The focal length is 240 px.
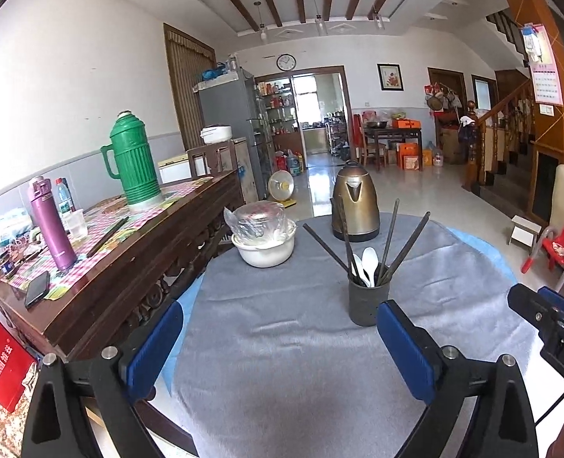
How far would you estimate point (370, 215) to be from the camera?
26.13 inches

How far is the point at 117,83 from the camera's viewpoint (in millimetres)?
1294

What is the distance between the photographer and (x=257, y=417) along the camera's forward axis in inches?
10.66

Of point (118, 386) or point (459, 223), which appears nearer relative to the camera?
point (118, 386)

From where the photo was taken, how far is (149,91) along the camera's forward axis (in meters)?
1.72

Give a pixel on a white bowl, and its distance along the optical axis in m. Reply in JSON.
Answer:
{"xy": [265, 249], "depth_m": 0.598}

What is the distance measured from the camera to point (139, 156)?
0.62 m

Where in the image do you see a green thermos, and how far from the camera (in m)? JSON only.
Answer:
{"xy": [133, 161], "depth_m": 0.607}

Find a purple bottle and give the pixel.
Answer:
[51,228]

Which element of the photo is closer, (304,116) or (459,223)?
(459,223)

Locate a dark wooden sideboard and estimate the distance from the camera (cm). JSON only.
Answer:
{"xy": [122, 279], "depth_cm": 39.0}

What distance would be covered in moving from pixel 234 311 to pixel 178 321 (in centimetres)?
42.0

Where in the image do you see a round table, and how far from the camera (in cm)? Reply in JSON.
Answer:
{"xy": [298, 357], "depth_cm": 36.7}

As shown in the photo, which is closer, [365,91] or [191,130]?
[191,130]

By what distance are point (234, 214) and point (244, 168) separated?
196.4 cm

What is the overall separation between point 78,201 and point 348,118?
4397 mm

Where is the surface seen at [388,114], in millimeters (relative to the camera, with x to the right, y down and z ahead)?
(2044, -2195, 3914)

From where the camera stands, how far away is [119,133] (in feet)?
1.84

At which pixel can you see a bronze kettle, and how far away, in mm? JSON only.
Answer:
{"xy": [357, 204], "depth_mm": 647}

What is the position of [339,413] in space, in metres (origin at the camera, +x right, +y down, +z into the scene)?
(0.083, 0.260, 0.258)

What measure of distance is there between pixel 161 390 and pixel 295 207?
98.09 inches

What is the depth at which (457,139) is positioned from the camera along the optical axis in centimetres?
349.2

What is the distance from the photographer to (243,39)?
10.440 feet
